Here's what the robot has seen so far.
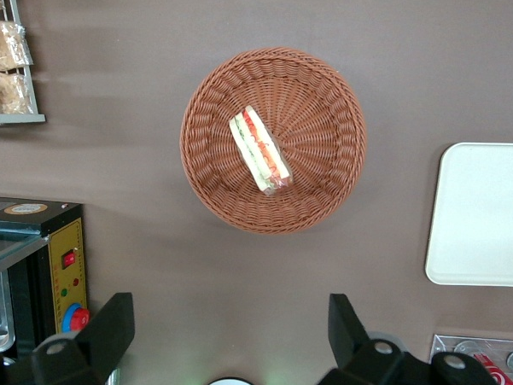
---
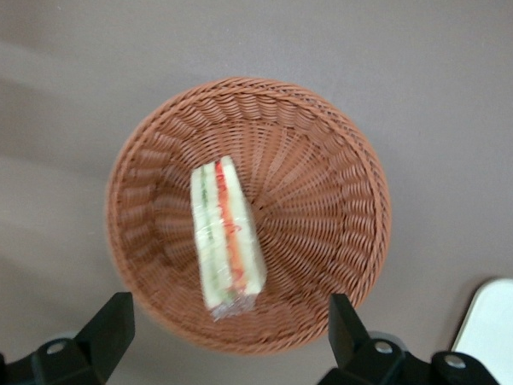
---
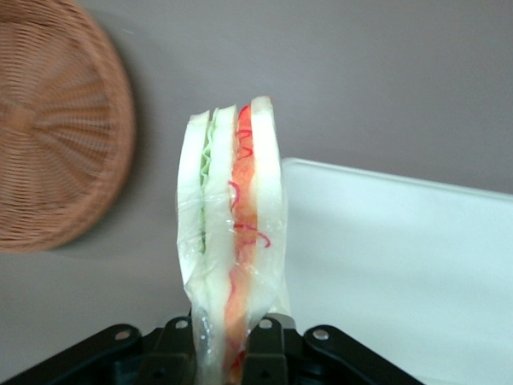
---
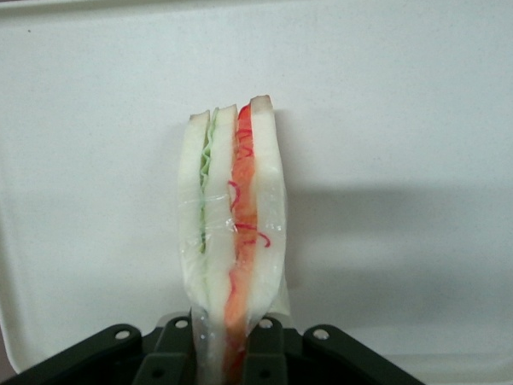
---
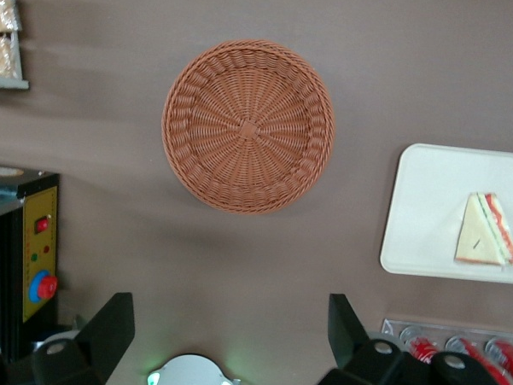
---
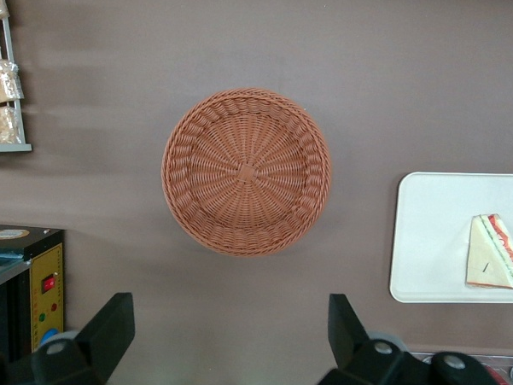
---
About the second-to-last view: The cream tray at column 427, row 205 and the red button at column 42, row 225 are 72.7 cm apart.
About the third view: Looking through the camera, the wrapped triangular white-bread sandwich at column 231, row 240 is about 13.7 cm away.
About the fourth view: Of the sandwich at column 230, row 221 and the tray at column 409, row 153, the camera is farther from the tray.
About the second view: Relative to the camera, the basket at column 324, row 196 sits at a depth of 37.0 cm.
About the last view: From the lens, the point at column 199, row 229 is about 59.9 cm away.
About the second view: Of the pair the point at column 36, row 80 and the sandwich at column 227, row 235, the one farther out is the point at column 36, row 80.
